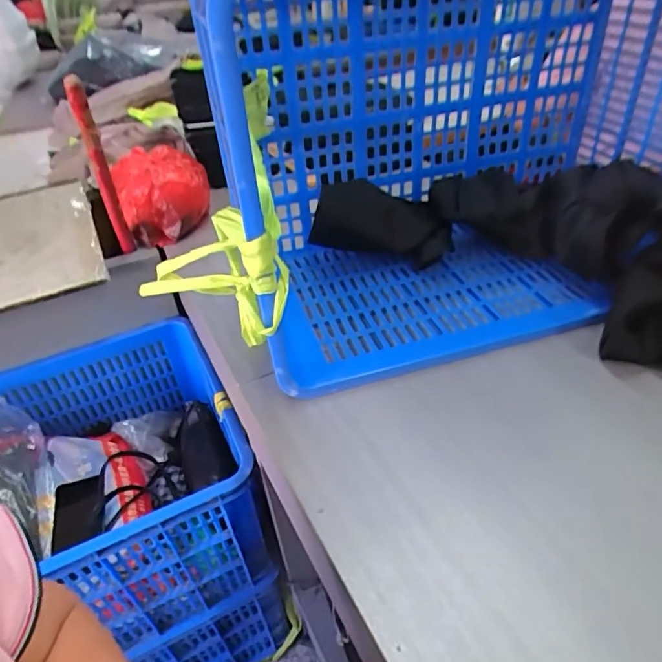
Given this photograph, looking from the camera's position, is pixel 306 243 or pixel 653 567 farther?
pixel 306 243

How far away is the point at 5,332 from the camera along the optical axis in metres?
0.909

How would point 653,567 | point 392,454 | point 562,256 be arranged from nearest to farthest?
point 653,567
point 392,454
point 562,256

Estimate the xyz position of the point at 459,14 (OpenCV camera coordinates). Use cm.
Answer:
(17.9, -44.0, 68.2)

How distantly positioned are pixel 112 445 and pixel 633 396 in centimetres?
84.5

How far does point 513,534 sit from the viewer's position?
43.2cm

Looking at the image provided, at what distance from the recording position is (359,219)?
717 mm

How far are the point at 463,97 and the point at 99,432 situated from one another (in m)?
0.877

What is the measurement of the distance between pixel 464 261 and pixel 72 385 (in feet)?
2.358

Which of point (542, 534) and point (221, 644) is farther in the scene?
point (221, 644)

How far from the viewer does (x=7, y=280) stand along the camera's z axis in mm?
774

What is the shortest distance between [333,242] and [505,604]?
1.747 feet

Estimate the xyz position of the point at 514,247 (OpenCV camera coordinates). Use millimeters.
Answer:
(279, -128, 747)

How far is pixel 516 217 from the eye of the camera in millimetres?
681

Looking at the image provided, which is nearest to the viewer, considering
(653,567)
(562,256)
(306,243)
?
(653,567)

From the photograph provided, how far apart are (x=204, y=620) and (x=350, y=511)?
513mm

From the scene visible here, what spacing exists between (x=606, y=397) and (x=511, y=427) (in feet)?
0.378

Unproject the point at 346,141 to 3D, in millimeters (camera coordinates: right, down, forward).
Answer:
(22, -270, 700)

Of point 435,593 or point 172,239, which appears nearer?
point 435,593

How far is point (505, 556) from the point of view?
42.0cm

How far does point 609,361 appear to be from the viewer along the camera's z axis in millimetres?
574

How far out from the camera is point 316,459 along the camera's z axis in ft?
1.628

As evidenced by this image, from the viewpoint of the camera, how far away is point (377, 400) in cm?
55.1
